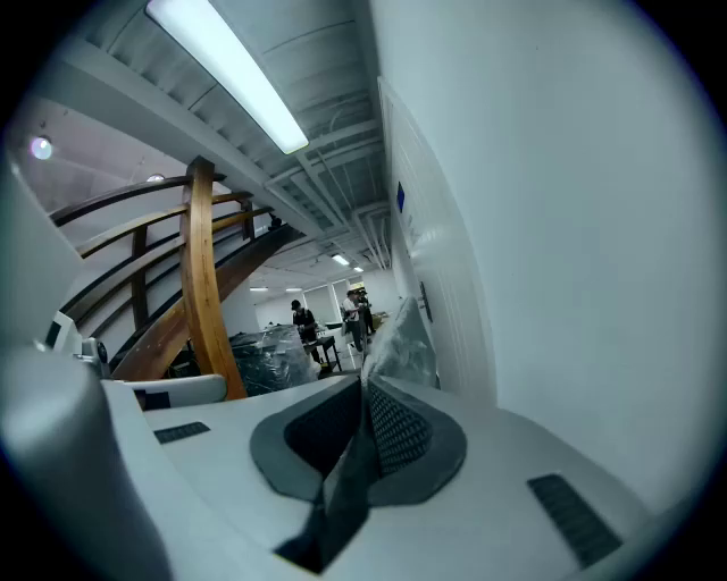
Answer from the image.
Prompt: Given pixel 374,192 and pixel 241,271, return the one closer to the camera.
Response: pixel 241,271

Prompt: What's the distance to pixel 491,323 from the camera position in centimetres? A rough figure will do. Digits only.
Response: 44

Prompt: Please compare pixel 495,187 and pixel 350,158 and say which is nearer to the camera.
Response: pixel 495,187

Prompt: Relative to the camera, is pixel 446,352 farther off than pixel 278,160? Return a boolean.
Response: False

